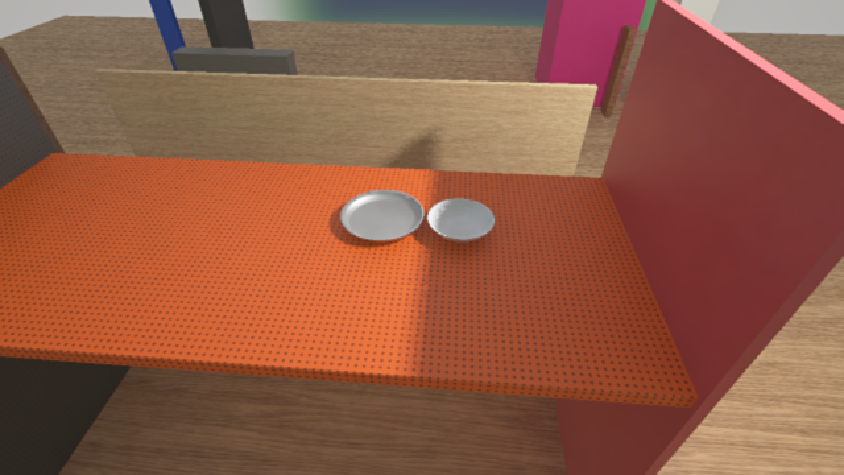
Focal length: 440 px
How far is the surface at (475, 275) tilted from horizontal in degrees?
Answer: 0
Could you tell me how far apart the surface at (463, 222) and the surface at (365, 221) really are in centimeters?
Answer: 21
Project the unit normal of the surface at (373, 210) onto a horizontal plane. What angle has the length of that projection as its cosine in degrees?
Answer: 90
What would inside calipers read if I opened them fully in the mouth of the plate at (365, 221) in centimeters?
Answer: 17
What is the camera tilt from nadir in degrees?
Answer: 50
